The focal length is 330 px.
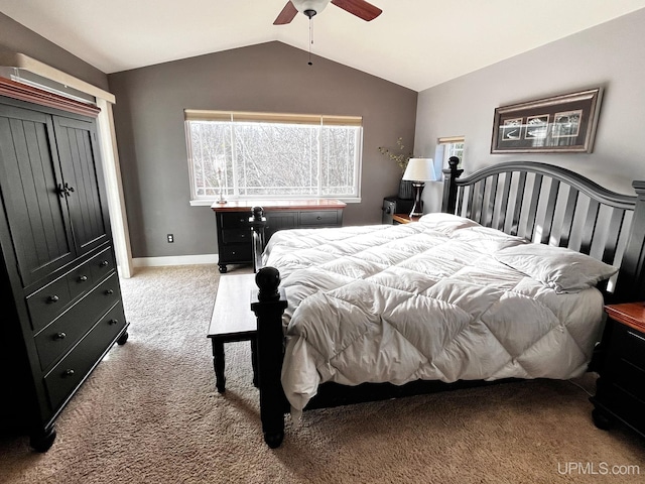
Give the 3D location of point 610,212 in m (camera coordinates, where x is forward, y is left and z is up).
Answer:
(2.13, -1.88, 0.19)

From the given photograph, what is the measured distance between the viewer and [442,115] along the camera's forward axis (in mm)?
3977

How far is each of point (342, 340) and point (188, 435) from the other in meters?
0.97

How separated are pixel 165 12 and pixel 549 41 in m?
3.05

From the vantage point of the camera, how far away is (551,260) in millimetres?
1966

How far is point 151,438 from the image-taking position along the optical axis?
5.52ft

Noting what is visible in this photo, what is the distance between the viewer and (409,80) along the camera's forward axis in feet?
13.8

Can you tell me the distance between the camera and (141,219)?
4.13 metres

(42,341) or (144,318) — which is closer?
(42,341)

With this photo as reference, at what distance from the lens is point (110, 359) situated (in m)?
2.35

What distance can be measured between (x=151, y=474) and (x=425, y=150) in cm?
429

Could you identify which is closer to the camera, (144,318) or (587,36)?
(587,36)

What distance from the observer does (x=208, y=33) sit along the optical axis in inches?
129

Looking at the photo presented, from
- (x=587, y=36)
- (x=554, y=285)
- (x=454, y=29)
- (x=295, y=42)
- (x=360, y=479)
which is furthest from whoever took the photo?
(x=295, y=42)

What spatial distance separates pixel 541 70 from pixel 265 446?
333 centimetres

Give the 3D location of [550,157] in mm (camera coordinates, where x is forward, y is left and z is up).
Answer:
(2609, -1831, 675)

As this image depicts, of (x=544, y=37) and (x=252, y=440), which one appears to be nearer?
(x=252, y=440)

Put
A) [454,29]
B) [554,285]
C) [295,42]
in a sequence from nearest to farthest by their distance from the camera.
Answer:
[554,285] → [454,29] → [295,42]

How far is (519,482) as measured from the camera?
1.46 metres

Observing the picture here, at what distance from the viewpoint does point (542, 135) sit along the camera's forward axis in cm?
263

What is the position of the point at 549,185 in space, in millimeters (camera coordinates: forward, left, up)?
(2598, -1814, 455)

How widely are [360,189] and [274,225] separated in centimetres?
140

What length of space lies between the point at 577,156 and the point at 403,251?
143 cm
